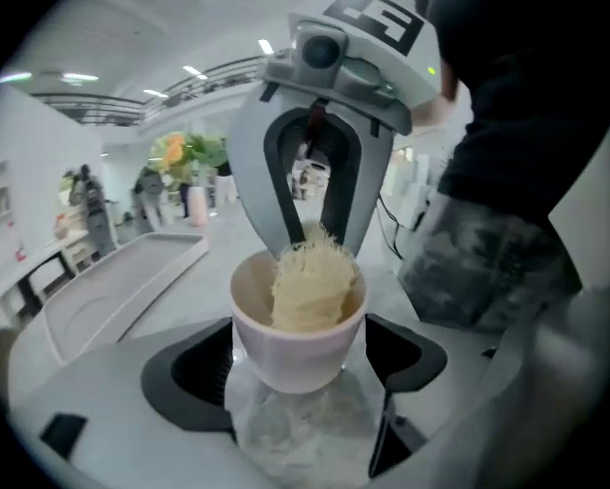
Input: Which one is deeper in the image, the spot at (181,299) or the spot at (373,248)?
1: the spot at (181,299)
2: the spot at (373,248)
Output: 2: the spot at (373,248)
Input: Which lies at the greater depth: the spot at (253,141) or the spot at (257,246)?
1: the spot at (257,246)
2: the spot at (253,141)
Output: 1: the spot at (257,246)
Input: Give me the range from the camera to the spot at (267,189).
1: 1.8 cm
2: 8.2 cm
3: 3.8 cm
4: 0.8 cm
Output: 2: 8.2 cm
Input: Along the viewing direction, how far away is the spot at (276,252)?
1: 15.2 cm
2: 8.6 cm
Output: 2: 8.6 cm
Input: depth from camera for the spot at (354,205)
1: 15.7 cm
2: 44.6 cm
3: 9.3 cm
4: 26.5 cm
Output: 3: 9.3 cm
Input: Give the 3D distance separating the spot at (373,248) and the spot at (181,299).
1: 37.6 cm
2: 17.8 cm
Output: 1: 37.6 cm
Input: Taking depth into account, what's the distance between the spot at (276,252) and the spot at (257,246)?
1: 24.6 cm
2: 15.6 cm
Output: 1: 24.6 cm
